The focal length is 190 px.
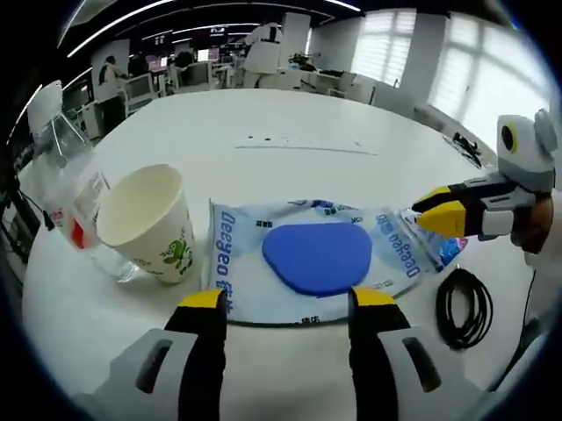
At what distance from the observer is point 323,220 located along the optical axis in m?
0.20

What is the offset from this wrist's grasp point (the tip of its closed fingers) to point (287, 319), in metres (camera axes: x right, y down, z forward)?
(0.003, 0.033, -0.001)

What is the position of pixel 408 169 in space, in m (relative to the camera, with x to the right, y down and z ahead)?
(0.272, -0.090, 0.346)

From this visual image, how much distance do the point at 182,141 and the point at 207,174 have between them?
0.14 meters

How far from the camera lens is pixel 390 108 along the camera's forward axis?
50.30 inches

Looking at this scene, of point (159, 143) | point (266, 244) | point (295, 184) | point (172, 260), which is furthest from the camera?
point (159, 143)

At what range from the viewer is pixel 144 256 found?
87mm

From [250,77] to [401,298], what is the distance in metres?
2.78

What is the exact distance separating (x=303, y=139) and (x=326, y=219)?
215 mm

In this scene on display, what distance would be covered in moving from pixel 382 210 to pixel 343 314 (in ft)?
0.44

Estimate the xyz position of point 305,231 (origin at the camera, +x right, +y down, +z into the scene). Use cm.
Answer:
(1.7, 2.1, 17.9)

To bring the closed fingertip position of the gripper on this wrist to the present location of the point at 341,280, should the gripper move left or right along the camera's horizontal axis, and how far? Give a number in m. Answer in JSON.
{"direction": "right", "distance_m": 0.049}

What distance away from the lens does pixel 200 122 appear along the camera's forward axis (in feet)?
1.24

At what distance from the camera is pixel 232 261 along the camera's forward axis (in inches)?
5.74

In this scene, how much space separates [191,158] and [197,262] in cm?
19.1

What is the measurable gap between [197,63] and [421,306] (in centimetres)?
232.8

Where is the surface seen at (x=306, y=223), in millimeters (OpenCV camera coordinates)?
(19, 14, 191)

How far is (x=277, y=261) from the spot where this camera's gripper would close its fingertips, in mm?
32

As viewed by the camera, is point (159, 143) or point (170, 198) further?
point (159, 143)

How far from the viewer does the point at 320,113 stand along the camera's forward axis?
51.3 centimetres

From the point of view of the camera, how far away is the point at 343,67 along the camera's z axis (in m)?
3.49

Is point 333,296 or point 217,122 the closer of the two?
point 333,296

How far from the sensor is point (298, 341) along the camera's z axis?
120 mm

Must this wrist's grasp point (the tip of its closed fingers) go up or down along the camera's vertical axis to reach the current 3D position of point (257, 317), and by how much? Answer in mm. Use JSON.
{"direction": "down", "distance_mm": 31}

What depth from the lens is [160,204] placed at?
123mm

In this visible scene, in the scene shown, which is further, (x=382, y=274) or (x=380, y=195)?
(x=380, y=195)

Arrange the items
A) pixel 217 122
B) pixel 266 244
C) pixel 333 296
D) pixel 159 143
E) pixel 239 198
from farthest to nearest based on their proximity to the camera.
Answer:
pixel 217 122
pixel 159 143
pixel 239 198
pixel 266 244
pixel 333 296
